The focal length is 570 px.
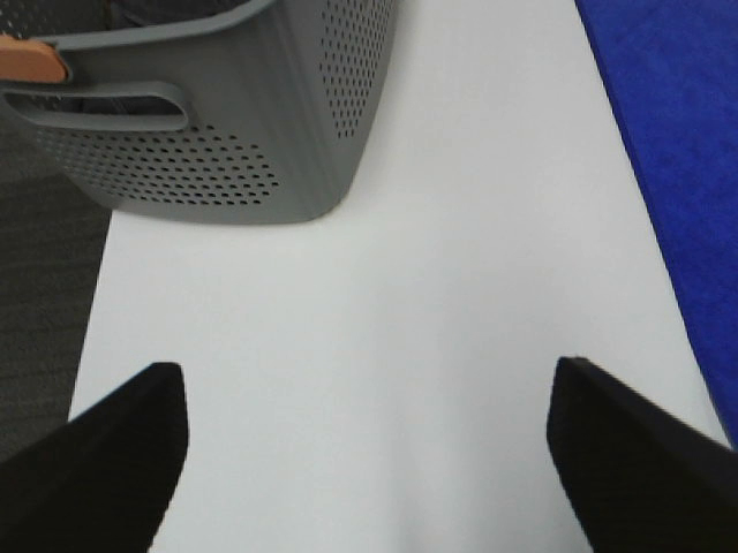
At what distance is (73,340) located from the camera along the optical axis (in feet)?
4.20

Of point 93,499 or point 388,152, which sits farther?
point 388,152

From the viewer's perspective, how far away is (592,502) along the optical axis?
0.338 feet

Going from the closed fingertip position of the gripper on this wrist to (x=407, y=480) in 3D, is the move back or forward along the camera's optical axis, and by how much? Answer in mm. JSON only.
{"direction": "forward", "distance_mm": 226}

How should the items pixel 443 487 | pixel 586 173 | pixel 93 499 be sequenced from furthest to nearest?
pixel 586 173 > pixel 443 487 > pixel 93 499

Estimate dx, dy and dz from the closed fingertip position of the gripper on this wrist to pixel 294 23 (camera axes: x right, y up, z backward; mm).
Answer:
(-39, 156, -192)

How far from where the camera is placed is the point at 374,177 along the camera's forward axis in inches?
18.42

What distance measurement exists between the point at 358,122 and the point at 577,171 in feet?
0.57

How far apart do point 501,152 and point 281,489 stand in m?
0.30

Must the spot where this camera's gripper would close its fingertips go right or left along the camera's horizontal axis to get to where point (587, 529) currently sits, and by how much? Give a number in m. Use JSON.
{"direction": "right", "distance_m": 0.041}

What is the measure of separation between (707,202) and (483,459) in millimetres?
240

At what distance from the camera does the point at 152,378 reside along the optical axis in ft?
0.35

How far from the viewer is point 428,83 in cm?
50.8

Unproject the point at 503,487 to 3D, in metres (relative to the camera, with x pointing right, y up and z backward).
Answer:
(0.080, -0.139, -0.336)

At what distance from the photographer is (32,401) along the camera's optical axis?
1226 millimetres

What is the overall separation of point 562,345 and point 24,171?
5.346 ft

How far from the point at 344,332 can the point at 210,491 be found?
132mm

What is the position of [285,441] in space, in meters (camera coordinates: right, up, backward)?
(-0.053, -0.124, -0.372)

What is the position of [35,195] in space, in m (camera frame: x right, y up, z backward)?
(-0.878, 0.148, -1.522)

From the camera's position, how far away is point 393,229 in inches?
17.29

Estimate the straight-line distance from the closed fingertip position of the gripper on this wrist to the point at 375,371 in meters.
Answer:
0.27

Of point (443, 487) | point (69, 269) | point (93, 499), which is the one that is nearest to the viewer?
point (93, 499)

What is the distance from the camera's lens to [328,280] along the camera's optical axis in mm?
427

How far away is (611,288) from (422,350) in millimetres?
134

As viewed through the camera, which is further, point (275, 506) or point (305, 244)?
point (305, 244)

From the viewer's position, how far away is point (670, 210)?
0.41 meters
